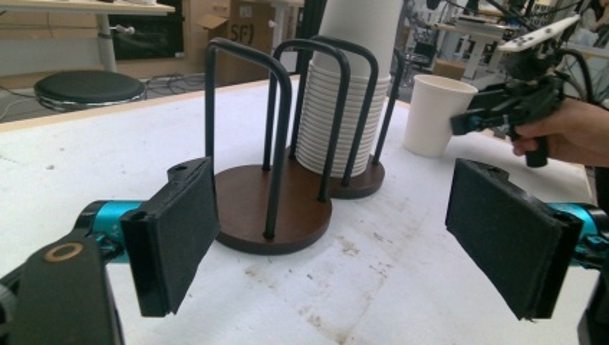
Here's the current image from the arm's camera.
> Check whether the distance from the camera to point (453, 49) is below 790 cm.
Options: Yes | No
Yes
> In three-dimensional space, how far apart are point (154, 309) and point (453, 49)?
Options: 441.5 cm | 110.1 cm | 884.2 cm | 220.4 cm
441.5 cm
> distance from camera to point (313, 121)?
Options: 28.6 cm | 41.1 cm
28.6 cm
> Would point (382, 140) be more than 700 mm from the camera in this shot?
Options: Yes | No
No
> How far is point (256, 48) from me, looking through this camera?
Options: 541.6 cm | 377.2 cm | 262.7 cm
262.7 cm
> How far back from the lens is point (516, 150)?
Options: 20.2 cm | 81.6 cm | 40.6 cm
40.6 cm
